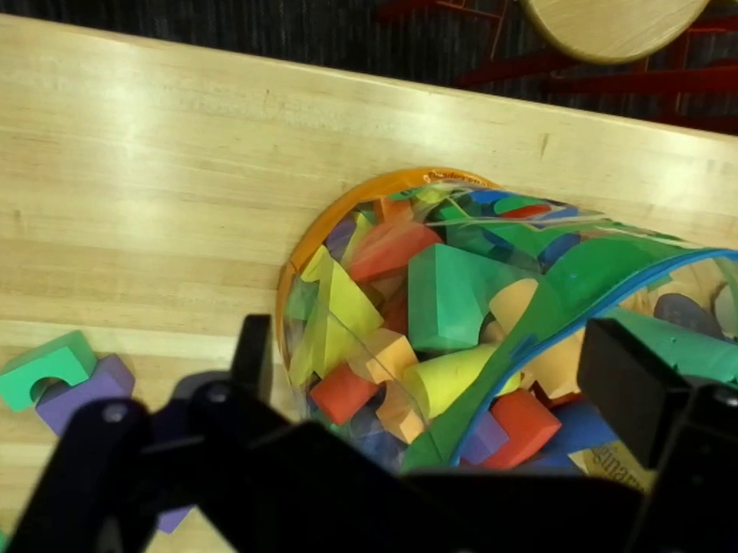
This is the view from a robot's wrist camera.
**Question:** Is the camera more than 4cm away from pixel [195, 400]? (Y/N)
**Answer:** Y

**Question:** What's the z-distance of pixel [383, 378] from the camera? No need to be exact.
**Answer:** Pixel [383, 378] lies at roughly 42cm from the camera.

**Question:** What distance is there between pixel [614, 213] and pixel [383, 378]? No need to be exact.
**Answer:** The real-world distance between pixel [614, 213] and pixel [383, 378] is approximately 34cm.

